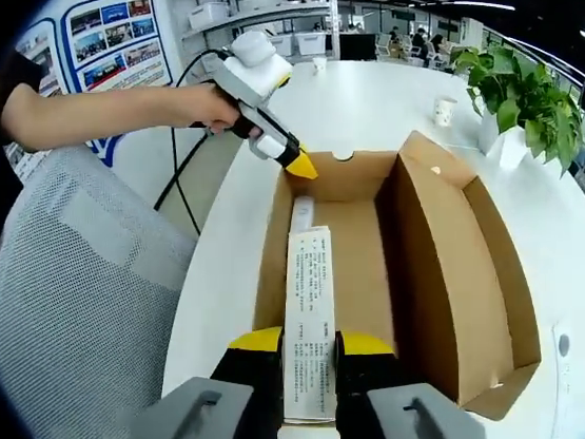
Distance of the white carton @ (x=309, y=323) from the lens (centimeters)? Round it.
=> 11 cm
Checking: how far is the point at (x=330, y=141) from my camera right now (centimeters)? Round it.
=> 46 cm
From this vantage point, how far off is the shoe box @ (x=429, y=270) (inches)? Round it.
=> 7 in
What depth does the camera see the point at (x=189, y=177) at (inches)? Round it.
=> 72 in
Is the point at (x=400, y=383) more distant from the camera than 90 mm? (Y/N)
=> N
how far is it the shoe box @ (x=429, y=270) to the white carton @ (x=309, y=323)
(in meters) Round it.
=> 0.14 m
